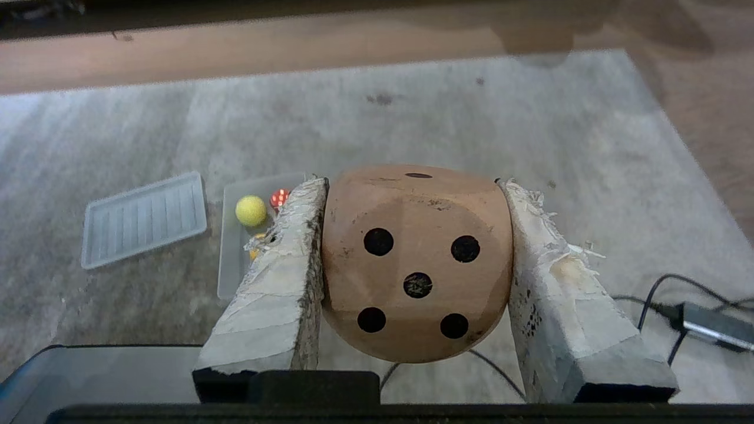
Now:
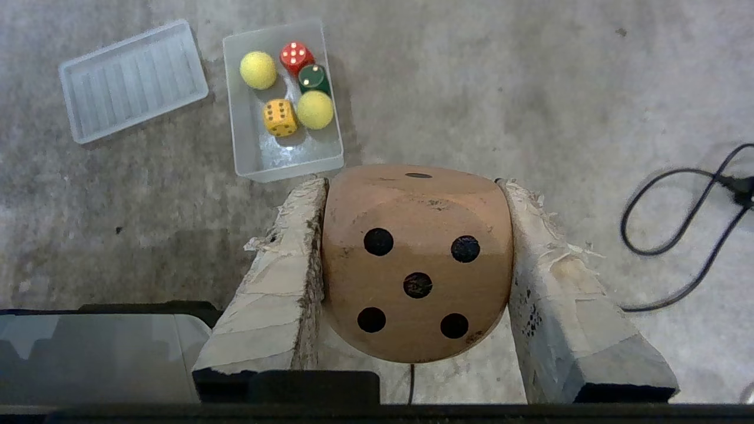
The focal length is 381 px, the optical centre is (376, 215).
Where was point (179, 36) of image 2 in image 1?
[191, 183]
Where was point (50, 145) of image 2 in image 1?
[59, 270]
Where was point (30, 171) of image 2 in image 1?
[33, 293]
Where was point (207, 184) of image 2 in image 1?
[190, 307]
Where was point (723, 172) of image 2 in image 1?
[653, 299]
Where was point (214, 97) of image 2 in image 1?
[210, 232]
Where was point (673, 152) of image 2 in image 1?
[609, 282]
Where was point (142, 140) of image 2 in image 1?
[141, 267]
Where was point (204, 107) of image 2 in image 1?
[201, 240]
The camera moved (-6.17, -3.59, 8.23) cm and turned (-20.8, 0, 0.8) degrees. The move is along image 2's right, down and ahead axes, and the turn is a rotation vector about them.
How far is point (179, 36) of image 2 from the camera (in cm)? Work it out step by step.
Same point in image 1: (191, 183)
Lens distortion: small
Without the rotation = (191, 183) rotated by (20.8, 0, -0.8) degrees = (170, 35)
Shift in x = 170 - 179 = -9 px, too small to triangulate
Depth ≈ 75.7 cm
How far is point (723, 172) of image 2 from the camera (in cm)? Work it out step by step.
Same point in image 1: (653, 299)
Lens distortion: small
Without the rotation = (653, 299) rotated by (20.8, 0, -0.8) degrees = (650, 155)
Shift in x = 650 - 723 = -73 px
Pixels from centre = 650 - 376 = 274 px
Depth = (focal length · move right - pixels from centre · move ahead) / shift = (381 · (-6.17) - 274 · 8.23) / (-73) = (-2350.77 - 2255.02) / (-73) = -4605.79 / (-73) = 63.1 cm
